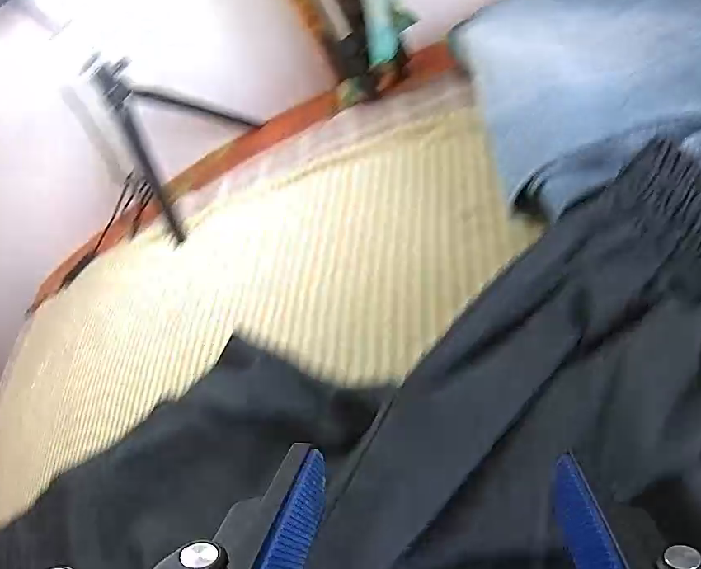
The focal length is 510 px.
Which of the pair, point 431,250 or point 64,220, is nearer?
point 431,250

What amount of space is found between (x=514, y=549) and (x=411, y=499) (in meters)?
0.046

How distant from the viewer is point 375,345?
11.27 inches

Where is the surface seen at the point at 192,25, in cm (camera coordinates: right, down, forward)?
(-17.4, -27.0, 46.2)

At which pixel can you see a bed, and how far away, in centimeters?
[348, 221], 36.3 centimeters

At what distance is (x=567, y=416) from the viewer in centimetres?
17.2

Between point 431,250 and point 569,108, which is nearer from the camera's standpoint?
point 569,108

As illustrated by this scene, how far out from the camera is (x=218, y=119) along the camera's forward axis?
0.533 m

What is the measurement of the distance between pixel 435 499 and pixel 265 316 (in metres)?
0.205

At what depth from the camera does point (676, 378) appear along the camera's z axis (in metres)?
0.152

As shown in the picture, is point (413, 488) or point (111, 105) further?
point (111, 105)

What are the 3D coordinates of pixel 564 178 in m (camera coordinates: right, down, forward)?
(0.111, -0.058, 0.244)

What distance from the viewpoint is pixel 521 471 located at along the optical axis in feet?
0.572

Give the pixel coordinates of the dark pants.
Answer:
[637, 435]

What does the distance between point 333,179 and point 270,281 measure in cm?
10.1

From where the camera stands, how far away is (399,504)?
0.593 ft

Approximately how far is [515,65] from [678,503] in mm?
273

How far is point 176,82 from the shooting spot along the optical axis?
20.17 inches

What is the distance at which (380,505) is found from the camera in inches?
7.15
